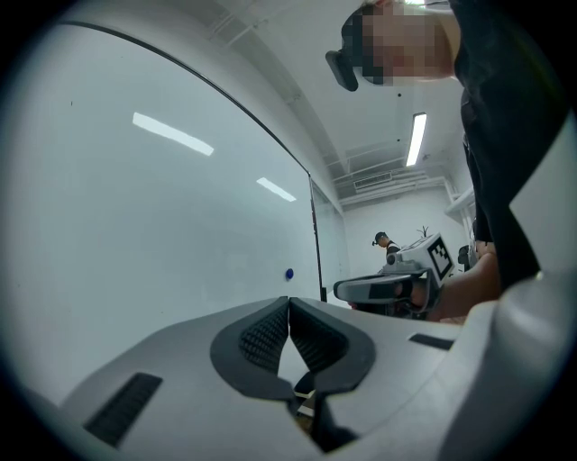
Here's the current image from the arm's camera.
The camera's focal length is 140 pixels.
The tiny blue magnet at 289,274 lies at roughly 38 centimetres from the camera.
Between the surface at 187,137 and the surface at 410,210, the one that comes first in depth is the surface at 187,137.
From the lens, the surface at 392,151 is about 244 centimetres away.
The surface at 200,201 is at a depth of 21 centimetres.
